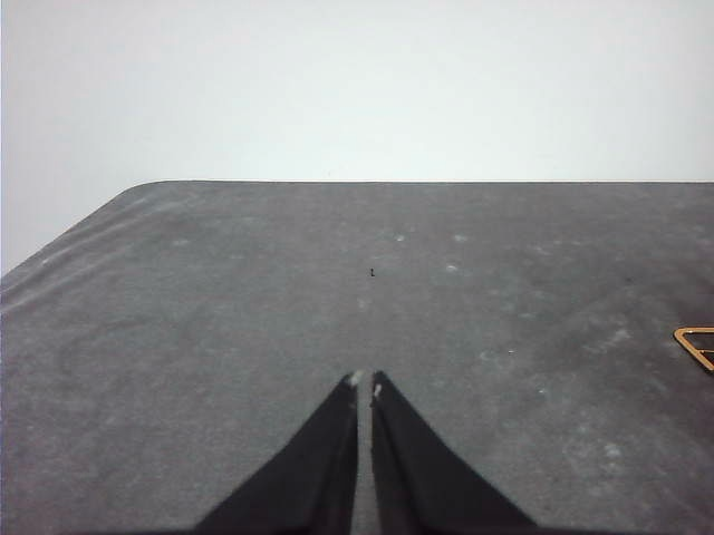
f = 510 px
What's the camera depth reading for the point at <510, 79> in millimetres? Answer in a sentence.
The point at <510, 79> sits about 661 millimetres away.
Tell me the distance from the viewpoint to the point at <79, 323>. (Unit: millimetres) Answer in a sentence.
The camera is 412 millimetres from the point at <79, 323>.
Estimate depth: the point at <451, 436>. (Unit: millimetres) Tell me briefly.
Around 301 millimetres.
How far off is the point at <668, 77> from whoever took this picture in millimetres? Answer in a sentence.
The point at <668, 77> sits about 651 millimetres away.
